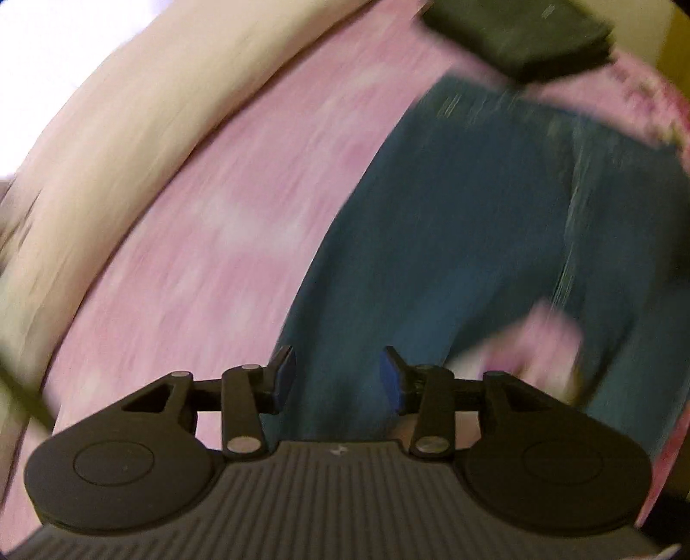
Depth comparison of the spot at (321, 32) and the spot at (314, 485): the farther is the spot at (321, 32).
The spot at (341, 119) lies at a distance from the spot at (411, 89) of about 10.4 cm.
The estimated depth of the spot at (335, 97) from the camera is 40.4 cm.
